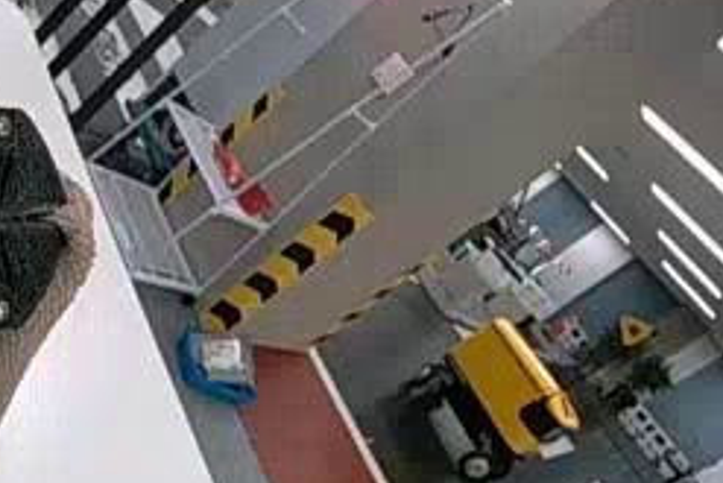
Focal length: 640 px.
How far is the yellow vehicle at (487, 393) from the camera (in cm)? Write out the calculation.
Physical size ≈ 73.5 cm
Opposite edges: (456, 345), (528, 455)
Apparent size = √((528 - 456)² + (455 - 345)²) = 131 px
Distance from the camera = focal length · physical size / apparent size = 640 · 73.5 / 131 = 359.1 cm
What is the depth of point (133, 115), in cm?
308.9
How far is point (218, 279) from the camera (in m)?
2.46
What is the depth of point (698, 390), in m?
12.12
